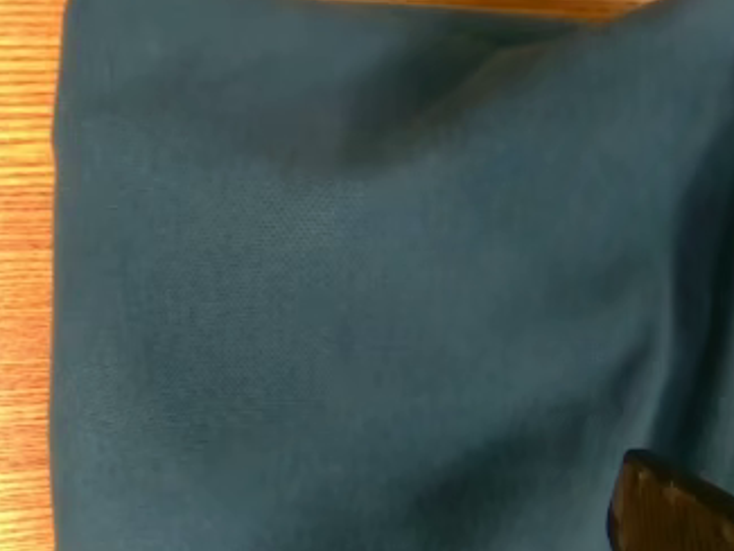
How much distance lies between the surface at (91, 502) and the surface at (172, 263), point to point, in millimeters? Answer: approx 67 mm
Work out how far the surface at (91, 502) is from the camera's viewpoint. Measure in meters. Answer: Looks like 0.187 m.
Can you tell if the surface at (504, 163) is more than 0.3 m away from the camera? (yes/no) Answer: No
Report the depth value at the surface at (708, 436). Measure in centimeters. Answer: The surface at (708, 436) sits about 22.7 cm away.
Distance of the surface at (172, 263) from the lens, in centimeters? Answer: 17.8 cm, roughly.
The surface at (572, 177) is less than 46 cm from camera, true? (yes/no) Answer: Yes
